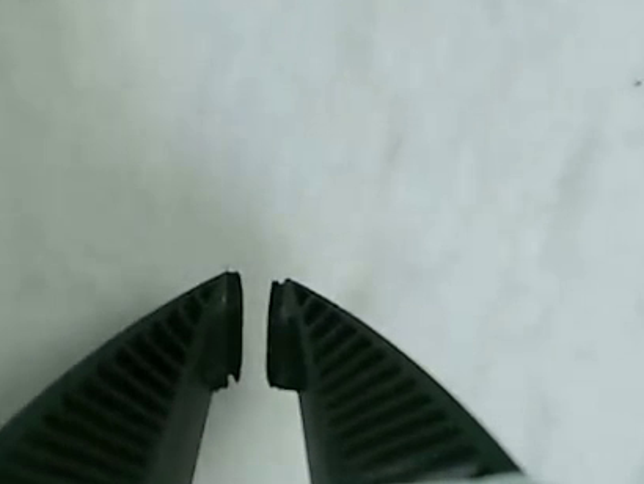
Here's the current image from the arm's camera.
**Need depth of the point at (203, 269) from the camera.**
Approximately 15.2 centimetres

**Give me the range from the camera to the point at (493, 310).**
Approximately 16.1 centimetres

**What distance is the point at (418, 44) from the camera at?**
Approximately 15.6 centimetres

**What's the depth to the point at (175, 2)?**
Approximately 14.9 centimetres

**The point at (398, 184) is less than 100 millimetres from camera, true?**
No

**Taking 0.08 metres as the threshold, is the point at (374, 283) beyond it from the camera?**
Yes

